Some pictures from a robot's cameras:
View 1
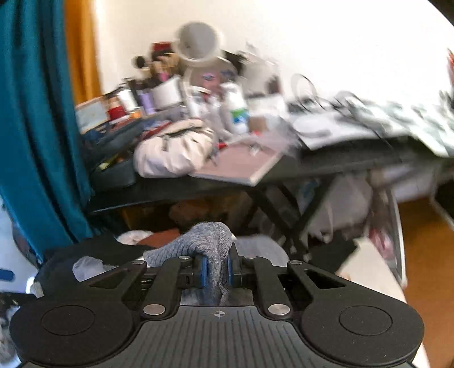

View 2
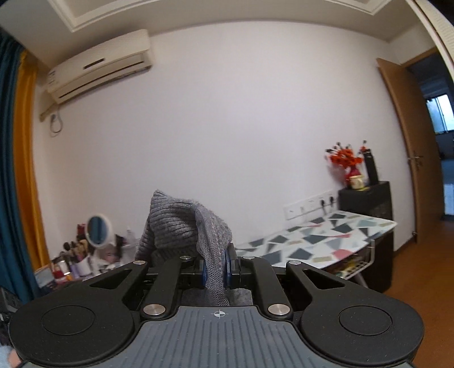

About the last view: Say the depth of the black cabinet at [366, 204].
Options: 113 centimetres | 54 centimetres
113 centimetres
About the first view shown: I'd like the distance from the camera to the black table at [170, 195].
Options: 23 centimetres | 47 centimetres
47 centimetres
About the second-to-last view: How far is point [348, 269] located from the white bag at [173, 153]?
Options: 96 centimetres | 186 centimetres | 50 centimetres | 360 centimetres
50 centimetres
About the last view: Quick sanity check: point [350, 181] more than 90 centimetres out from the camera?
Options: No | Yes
Yes
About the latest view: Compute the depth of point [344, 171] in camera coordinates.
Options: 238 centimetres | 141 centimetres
141 centimetres
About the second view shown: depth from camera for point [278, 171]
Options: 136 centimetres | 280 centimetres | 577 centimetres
136 centimetres
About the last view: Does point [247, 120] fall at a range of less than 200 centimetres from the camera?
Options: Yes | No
Yes
